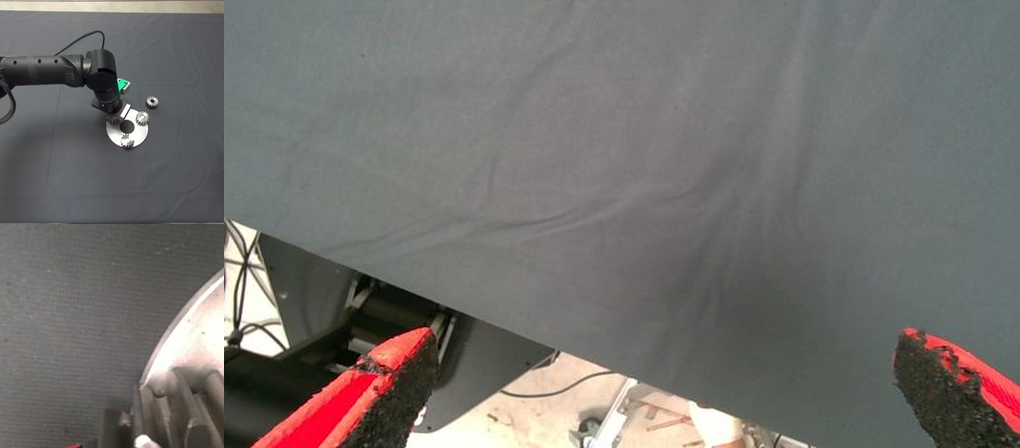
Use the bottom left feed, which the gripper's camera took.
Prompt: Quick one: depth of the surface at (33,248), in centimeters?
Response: Roughly 10.3 cm

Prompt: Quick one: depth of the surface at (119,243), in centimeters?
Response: Roughly 10.3 cm

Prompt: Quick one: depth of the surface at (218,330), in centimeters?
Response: Roughly 10.2 cm

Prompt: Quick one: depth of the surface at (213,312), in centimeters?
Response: Roughly 10.1 cm

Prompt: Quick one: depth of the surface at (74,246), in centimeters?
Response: Roughly 10.3 cm

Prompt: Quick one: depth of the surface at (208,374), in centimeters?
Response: Roughly 10.3 cm

